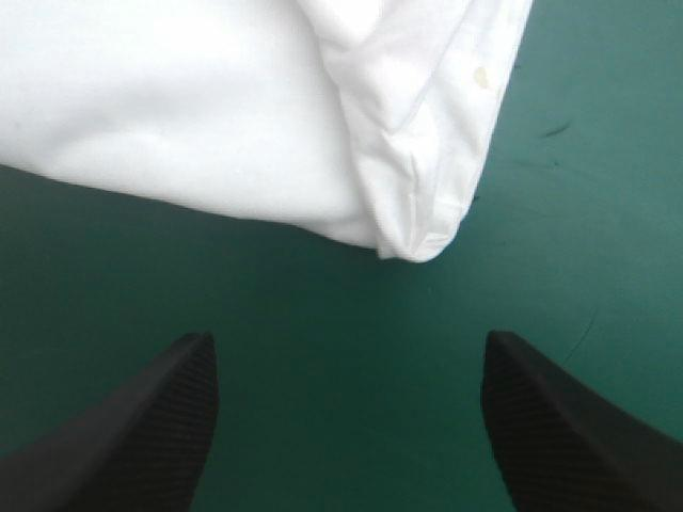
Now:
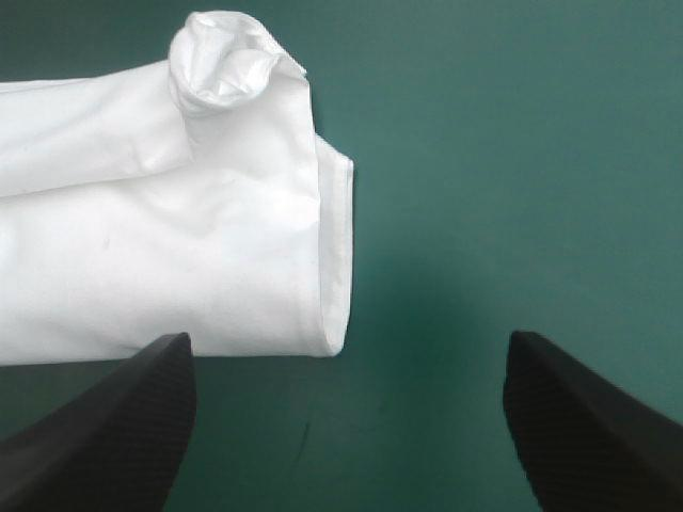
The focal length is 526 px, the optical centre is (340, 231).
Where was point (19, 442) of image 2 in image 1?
on the gripper
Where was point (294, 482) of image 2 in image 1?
out of view
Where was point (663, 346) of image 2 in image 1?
out of view
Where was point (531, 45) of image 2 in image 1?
out of view
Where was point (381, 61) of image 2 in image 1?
out of view
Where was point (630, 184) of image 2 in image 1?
out of view
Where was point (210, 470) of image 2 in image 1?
out of view
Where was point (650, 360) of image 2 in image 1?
out of view
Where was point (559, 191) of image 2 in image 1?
out of view
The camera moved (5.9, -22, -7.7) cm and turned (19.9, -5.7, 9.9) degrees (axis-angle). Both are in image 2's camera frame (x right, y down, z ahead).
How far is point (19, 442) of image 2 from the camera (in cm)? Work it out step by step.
Same point in image 1: it moves with the camera, so can't triangulate
Depth ≈ 7.7 cm
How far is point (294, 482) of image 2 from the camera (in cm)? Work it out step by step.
Same point in image 1: out of view, so can't triangulate
Depth ≈ 25.1 cm
